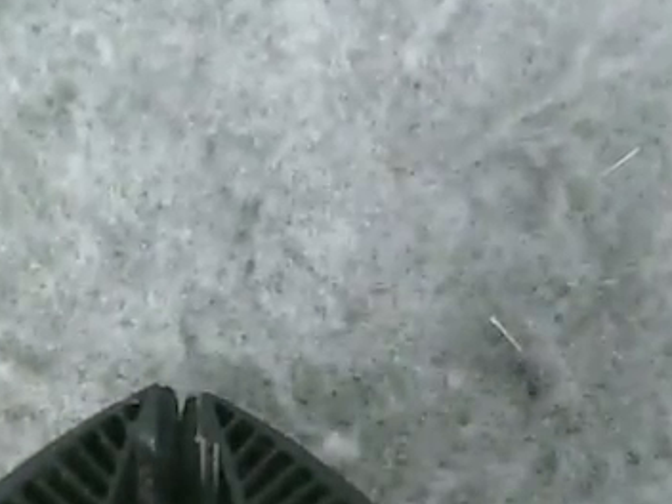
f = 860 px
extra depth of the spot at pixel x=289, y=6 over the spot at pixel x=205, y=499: 2.8 cm
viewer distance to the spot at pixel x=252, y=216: 13.6 cm
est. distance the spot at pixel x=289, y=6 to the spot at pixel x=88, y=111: 3.7 cm
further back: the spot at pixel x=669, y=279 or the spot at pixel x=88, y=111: the spot at pixel x=669, y=279
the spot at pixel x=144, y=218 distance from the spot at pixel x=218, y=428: 3.6 cm
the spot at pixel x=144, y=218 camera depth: 13.1 cm
